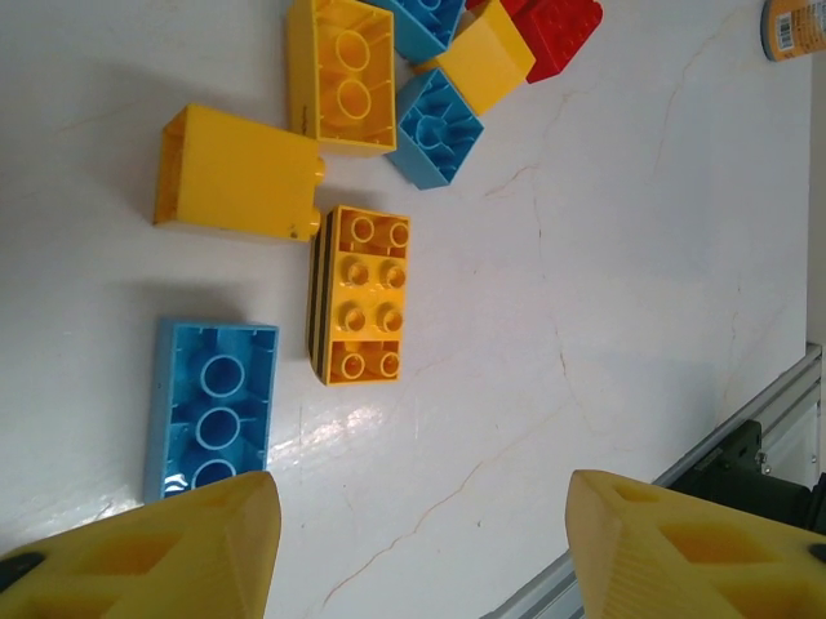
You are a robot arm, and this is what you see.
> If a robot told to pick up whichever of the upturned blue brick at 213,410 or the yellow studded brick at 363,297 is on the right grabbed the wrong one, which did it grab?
the upturned blue brick
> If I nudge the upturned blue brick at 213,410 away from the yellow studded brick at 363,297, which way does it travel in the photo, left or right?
left
